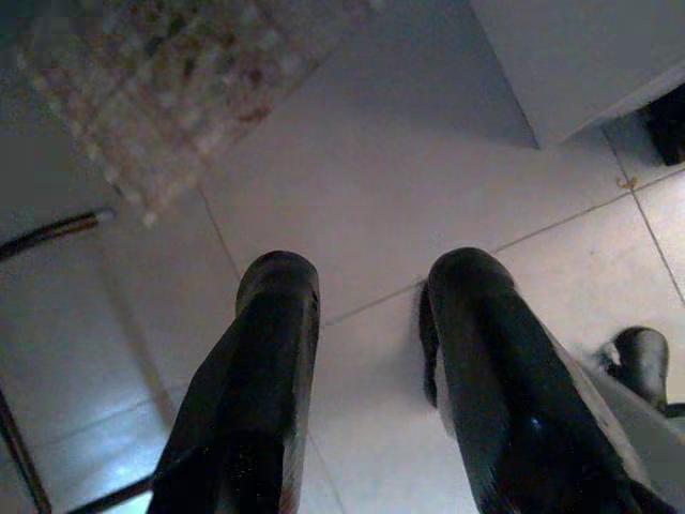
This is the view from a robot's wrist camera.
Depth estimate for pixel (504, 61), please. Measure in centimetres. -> approx. 58.5cm
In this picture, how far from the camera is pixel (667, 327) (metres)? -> approx. 0.595m
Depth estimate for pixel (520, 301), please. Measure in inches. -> approx. 3.1in
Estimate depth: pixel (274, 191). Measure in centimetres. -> approx. 66.4cm
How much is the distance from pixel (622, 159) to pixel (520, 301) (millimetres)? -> approx. 635mm
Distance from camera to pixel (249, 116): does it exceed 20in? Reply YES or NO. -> YES
